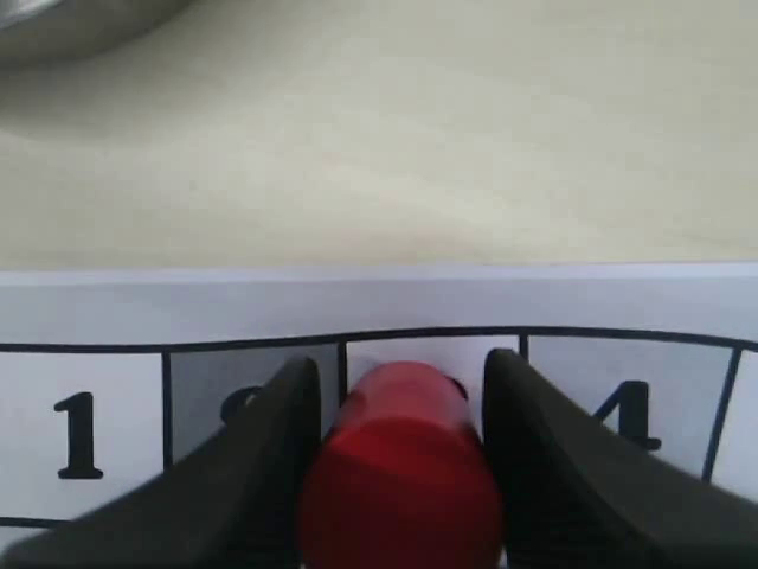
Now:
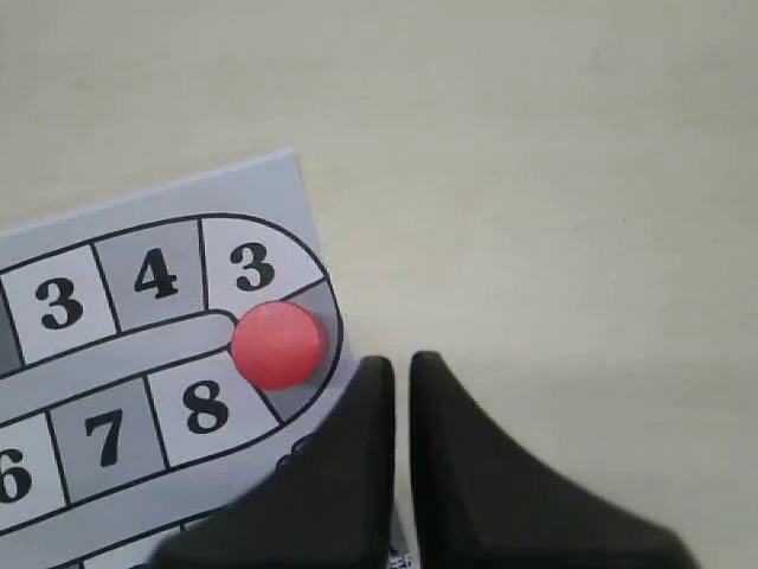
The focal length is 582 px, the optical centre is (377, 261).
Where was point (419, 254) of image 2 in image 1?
out of view
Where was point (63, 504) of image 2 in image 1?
out of view
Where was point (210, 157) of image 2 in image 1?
out of view
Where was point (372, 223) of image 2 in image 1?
out of view
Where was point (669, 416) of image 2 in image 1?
out of view
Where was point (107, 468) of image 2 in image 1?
out of view
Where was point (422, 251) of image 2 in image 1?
out of view
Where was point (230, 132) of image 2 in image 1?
out of view
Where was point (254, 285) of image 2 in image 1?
out of view
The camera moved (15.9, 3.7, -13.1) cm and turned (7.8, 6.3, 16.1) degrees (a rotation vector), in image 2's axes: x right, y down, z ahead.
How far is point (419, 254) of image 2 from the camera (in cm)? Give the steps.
In image 1: out of view, so can't triangulate
Estimated depth ≈ 28.1 cm
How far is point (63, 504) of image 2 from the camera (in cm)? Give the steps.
In image 1: out of view, so can't triangulate
Estimated depth ≈ 26.2 cm
